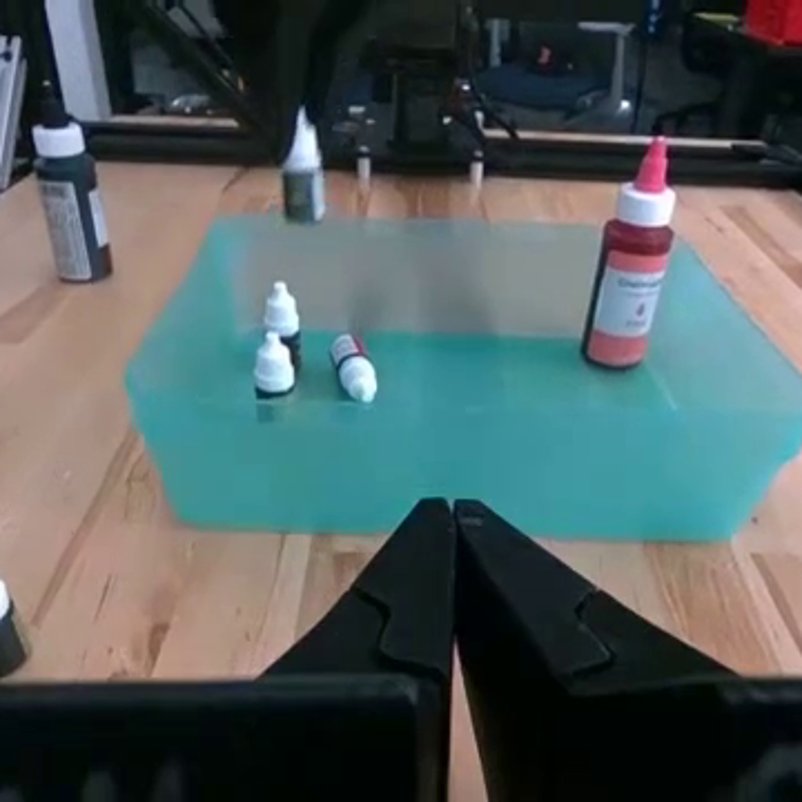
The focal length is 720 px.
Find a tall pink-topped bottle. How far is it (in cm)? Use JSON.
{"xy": [629, 263], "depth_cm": 36.5}
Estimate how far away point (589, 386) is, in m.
0.39
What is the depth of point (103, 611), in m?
0.26
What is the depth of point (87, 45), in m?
3.17
